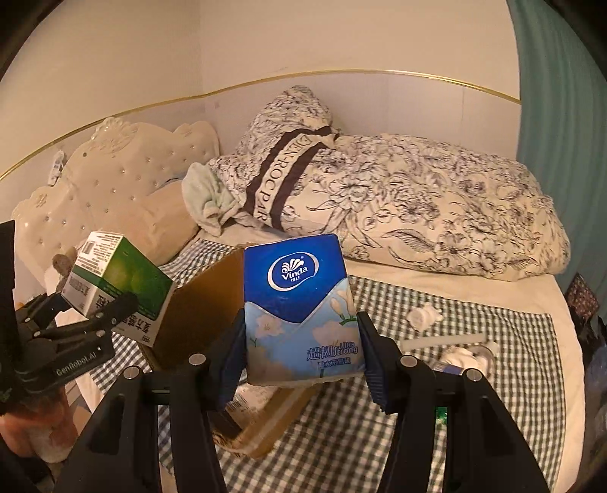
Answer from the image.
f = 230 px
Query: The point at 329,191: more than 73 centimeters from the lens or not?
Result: no
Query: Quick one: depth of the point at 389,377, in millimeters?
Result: about 67 millimeters
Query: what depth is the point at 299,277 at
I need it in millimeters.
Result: about 112 millimeters
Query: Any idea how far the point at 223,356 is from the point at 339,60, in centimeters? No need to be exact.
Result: about 139 centimeters
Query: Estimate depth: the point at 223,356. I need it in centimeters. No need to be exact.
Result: about 8 centimeters
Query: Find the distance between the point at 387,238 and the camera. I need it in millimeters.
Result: about 535 millimeters
